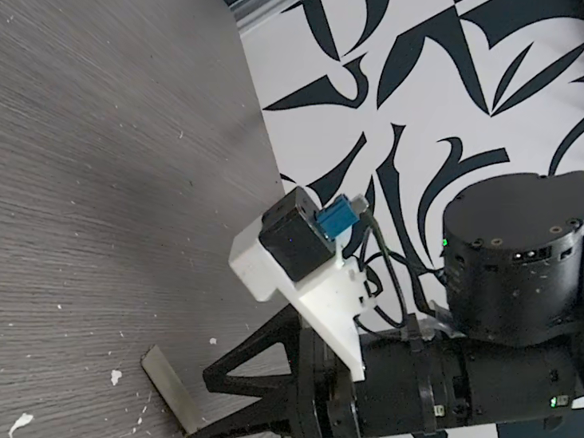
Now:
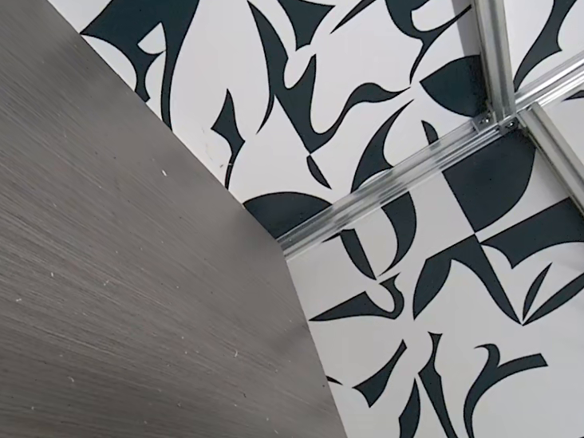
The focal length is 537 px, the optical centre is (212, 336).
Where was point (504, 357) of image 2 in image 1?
[466, 152]
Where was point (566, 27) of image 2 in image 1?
out of view
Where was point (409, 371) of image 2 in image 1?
[366, 167]
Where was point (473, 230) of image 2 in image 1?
[453, 1]
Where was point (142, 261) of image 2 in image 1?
[60, 0]
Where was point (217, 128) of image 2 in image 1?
out of view
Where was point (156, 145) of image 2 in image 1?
out of view
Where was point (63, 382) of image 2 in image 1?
out of view
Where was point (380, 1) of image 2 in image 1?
out of view
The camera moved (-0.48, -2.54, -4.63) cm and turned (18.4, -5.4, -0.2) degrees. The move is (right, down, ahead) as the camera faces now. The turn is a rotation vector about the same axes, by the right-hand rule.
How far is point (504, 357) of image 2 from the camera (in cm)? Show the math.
Same point in image 1: (466, 152)
Lens distortion: small, but non-square pixels can throw off triangulation
Estimated depth ≈ 79.5 cm
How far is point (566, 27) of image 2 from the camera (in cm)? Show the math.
Same point in image 1: out of view, so can't triangulate
Estimated depth ≈ 78.0 cm
